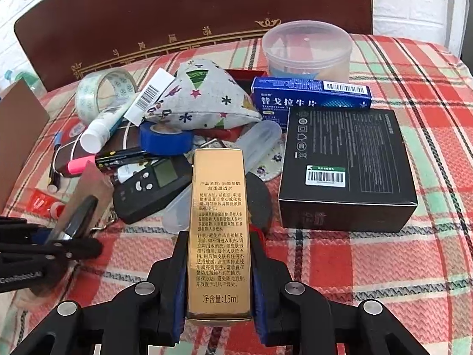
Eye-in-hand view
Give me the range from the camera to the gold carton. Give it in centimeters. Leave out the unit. 9.6
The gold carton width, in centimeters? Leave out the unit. 2.3
